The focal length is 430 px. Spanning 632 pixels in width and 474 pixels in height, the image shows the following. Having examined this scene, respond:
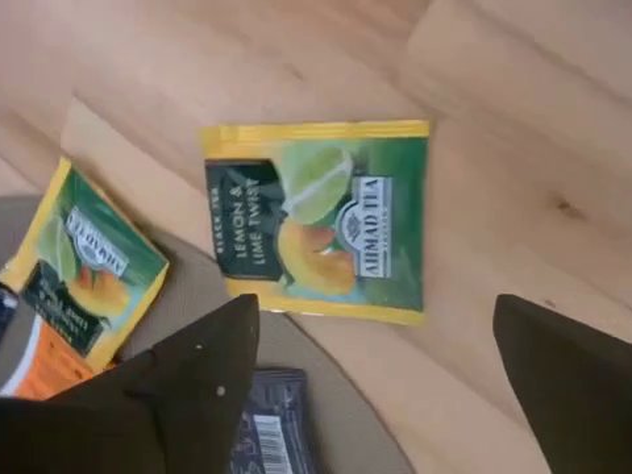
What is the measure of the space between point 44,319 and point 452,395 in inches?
7.30

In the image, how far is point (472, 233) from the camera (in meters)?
0.13

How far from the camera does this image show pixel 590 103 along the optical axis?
10.8cm

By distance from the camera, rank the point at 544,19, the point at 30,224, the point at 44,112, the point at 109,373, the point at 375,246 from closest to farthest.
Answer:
the point at 109,373 < the point at 544,19 < the point at 375,246 < the point at 44,112 < the point at 30,224

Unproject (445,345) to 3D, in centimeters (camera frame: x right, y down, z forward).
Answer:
(4.4, 3.7, 14.2)

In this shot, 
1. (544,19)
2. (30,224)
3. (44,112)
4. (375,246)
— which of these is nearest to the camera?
(544,19)

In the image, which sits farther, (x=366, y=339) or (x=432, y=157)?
(x=366, y=339)

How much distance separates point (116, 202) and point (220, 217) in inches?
2.08

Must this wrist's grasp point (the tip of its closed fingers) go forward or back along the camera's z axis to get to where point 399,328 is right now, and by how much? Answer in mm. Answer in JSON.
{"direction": "forward", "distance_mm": 39}

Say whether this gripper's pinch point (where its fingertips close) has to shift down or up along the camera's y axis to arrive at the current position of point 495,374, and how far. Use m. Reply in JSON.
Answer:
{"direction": "down", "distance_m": 0.027}

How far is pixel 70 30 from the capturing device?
163mm

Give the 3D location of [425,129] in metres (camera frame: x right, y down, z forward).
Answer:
(0.033, -0.032, 0.124)

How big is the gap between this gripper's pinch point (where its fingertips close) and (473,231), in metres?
0.04

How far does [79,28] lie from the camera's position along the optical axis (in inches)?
6.36

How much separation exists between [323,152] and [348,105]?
16mm

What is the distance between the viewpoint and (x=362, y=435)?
164 mm

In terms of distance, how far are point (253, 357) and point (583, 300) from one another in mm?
97

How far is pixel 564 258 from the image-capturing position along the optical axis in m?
0.12

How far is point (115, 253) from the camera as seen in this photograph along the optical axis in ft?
0.57

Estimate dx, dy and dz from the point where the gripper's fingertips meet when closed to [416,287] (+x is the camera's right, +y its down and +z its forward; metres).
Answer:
(0.015, -0.003, 0.027)

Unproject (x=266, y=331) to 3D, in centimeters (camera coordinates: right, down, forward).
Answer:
(-1.9, 3.7, 16.7)

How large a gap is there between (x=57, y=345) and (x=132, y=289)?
6.7 cm

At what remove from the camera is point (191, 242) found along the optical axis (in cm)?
17.0

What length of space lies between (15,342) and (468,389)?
8.87 inches

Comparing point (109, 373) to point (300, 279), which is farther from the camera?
point (300, 279)

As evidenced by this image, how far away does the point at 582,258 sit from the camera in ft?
0.39
